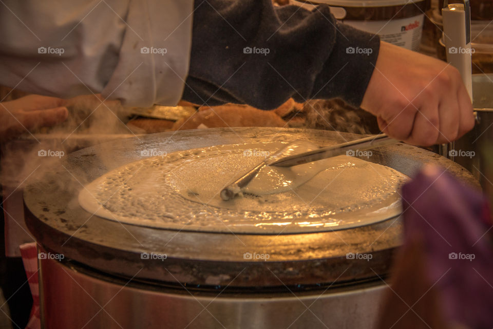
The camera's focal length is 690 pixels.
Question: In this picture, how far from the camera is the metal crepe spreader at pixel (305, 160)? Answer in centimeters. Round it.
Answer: 67cm

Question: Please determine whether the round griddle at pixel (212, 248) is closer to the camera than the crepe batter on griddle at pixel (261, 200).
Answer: yes

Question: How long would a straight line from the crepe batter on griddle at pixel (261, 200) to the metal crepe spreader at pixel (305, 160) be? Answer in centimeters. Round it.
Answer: 6cm

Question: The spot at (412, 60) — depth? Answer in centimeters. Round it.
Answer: 63cm

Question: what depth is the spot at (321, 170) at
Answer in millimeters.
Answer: 710mm

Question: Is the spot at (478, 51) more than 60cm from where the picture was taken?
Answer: yes

